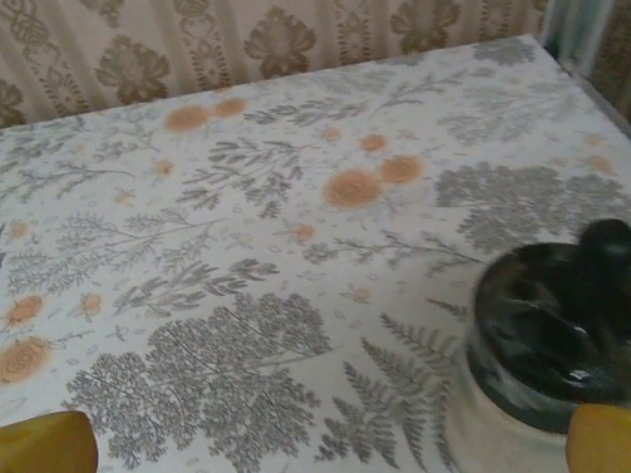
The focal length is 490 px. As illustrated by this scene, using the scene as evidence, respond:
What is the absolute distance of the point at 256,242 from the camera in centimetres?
33.9

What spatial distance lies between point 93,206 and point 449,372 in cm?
29.0

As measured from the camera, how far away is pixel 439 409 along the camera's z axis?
0.248 meters

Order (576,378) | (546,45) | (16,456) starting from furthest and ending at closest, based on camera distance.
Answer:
(546,45)
(576,378)
(16,456)

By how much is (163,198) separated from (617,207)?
325 millimetres

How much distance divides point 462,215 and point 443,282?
0.059 meters

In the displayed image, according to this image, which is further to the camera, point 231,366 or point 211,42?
point 211,42

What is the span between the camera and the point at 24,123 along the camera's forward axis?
49.0 centimetres

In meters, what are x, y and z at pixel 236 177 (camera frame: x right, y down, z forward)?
(-0.062, -0.046, 0.387)

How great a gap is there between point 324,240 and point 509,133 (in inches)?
7.00

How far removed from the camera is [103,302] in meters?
0.320

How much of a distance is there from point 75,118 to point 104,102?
3.3cm

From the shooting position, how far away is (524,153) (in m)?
0.368

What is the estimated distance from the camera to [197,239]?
0.348 meters

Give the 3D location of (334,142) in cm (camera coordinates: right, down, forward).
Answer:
(1.6, -7.7, 40.3)

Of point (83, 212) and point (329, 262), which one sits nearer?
point (329, 262)

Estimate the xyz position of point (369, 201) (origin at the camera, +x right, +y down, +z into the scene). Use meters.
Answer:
(0.039, -0.025, 0.353)

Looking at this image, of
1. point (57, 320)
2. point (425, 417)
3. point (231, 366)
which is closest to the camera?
point (425, 417)

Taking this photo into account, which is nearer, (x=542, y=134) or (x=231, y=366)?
(x=231, y=366)

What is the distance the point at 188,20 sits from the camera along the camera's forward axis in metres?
0.444

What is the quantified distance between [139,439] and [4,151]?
1.073ft

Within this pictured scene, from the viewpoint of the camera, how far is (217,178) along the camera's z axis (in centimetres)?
38.9

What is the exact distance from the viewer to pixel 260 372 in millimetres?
275
